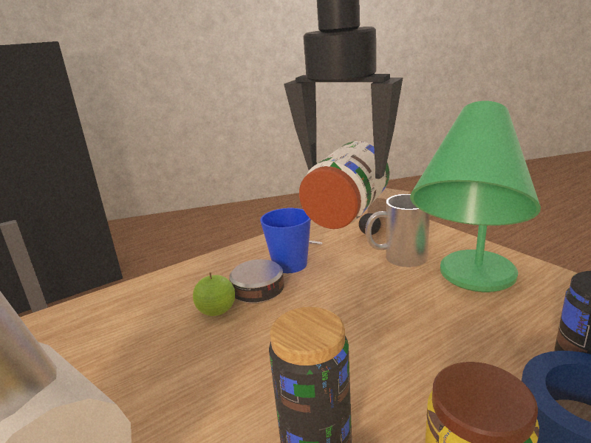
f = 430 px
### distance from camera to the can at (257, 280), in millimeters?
656 mm

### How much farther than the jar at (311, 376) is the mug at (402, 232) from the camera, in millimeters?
353 mm

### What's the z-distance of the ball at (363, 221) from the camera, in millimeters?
831 mm

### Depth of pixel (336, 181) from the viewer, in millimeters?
525 mm

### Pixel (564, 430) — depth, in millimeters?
370 mm

